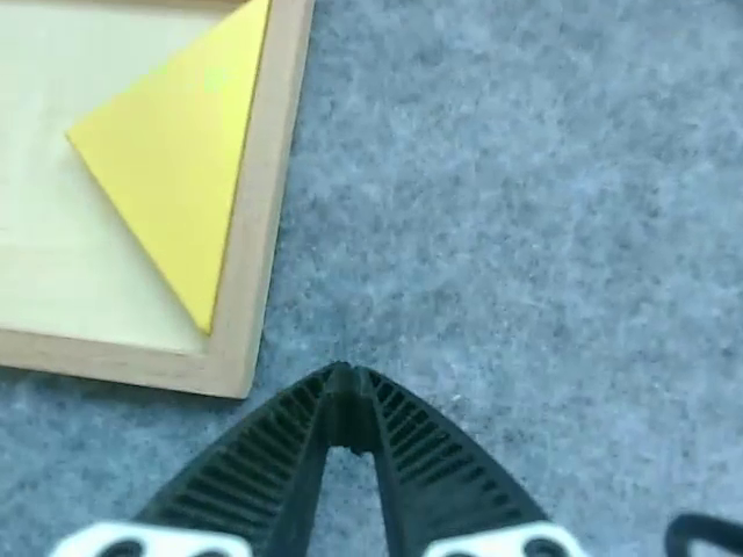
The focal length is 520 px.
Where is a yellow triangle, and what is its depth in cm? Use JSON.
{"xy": [160, 147], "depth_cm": 13.3}
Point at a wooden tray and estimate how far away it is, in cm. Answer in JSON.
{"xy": [88, 310], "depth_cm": 14.0}
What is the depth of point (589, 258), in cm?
13.7
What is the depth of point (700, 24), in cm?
14.3
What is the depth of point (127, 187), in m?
0.13
